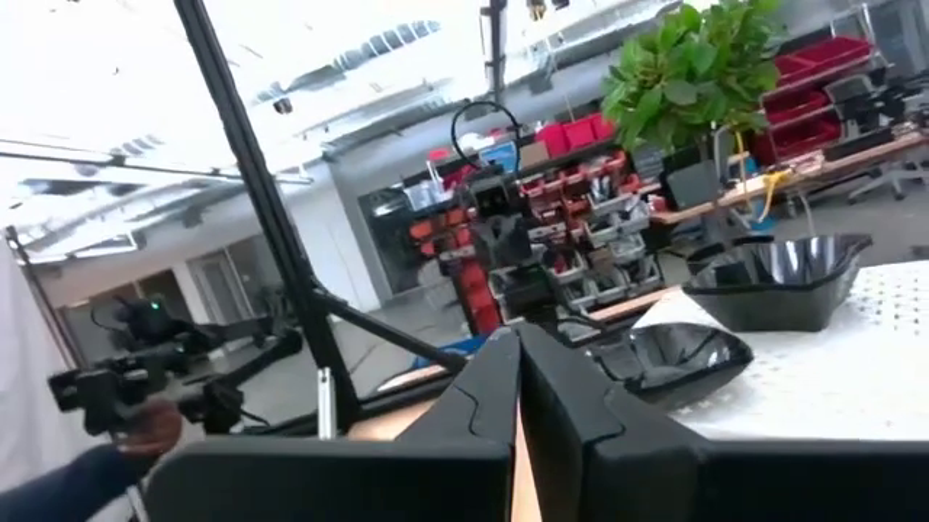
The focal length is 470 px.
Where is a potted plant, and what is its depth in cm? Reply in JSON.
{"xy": [691, 77], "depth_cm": 54.0}
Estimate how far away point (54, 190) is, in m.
3.666
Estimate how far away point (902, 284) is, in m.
0.297
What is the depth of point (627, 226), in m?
2.277
